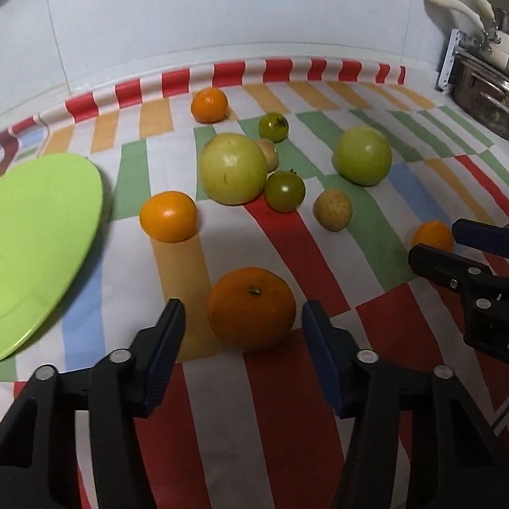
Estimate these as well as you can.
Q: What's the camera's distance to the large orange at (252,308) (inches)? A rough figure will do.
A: 4 in or so.
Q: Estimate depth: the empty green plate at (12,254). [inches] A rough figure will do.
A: I'd estimate 6 in.
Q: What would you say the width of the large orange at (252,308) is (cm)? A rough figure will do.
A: About 4 cm.
